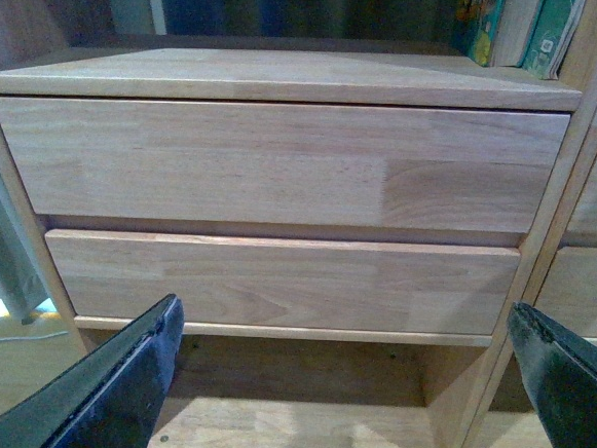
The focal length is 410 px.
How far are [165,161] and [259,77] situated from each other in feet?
0.423

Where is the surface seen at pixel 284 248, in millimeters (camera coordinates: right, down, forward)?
(-16, 28, 470)

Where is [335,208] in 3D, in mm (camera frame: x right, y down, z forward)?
(40, -17, 437)

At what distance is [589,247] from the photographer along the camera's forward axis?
452mm

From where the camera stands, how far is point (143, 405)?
0.083 metres

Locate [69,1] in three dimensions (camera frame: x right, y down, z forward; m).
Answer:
(-0.299, -0.291, 0.541)

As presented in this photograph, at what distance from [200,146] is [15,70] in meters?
0.204

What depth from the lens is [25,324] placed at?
106.0 cm

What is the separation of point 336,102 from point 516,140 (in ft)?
0.573

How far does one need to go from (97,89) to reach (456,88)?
336 millimetres

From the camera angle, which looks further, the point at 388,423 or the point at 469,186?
the point at 388,423

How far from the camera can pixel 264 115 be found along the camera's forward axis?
0.390 m

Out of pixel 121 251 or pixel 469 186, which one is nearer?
pixel 469 186

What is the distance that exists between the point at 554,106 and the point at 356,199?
7.94 inches

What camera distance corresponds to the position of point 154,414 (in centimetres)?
8.9

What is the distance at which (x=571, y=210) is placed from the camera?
1.370 feet

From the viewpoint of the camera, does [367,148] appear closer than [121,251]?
Yes

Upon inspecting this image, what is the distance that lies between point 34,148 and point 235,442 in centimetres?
55.0

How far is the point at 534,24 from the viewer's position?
418mm

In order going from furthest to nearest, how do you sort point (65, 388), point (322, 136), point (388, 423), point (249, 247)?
point (388, 423), point (249, 247), point (322, 136), point (65, 388)

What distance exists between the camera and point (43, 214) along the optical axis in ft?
1.582

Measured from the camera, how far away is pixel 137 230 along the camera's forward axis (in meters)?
0.490

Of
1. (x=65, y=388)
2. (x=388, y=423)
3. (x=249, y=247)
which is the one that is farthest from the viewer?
(x=388, y=423)
